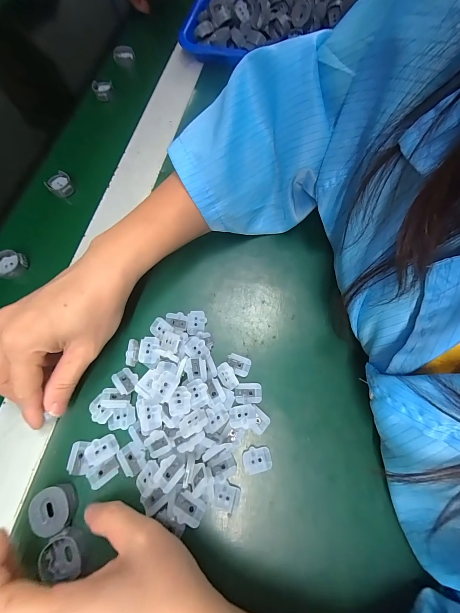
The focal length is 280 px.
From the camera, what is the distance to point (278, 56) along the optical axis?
0.189m

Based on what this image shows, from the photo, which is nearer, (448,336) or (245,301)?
(448,336)

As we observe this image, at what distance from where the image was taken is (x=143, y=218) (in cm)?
22.5

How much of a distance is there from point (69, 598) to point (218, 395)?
128 millimetres

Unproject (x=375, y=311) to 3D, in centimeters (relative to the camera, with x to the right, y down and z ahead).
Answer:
(10.4, 0.3, 19.7)

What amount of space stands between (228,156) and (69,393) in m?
0.219

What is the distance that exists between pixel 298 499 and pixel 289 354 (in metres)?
0.105

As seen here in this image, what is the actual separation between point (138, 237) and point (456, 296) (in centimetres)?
21.4

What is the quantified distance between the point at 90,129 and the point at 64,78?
2.218 feet

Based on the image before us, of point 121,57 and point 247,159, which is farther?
point 121,57

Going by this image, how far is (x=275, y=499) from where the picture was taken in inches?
8.52

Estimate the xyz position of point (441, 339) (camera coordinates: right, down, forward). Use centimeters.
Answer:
(12.0, 1.8, 15.5)

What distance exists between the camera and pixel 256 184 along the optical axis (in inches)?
9.68

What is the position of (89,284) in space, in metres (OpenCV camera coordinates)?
(-0.098, -0.016, 0.200)

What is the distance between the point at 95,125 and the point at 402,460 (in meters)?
0.583

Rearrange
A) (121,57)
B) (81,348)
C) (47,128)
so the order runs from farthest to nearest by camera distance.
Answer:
(47,128), (121,57), (81,348)

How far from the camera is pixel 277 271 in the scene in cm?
27.4

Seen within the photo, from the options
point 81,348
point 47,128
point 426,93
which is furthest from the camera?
point 47,128

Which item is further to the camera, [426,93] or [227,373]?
[227,373]

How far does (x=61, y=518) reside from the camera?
20.6cm

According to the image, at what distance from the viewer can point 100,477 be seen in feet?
0.722

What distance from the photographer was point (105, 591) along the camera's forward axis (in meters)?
0.159

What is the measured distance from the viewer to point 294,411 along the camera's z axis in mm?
233
